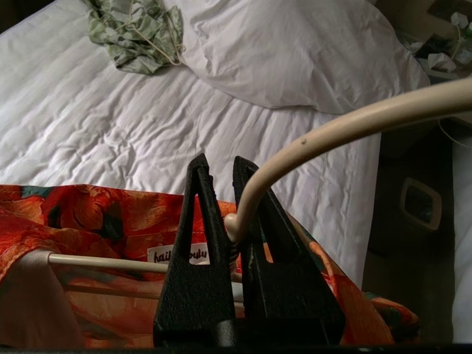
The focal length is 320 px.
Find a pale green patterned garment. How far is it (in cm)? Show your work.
Pixel: (137, 57)
Endpoints: (89, 37), (181, 37)
Span in the image = 181 − 89 = 92 px
Real span ≈ 28.3 cm
Depth = focal length × real span ÷ span in the image = 320 × 28.3 ÷ 92 = 98.4 cm
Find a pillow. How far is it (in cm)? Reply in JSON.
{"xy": [281, 52], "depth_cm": 86.6}
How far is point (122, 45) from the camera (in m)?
0.956
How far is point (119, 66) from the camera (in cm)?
94.0
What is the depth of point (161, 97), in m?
0.914
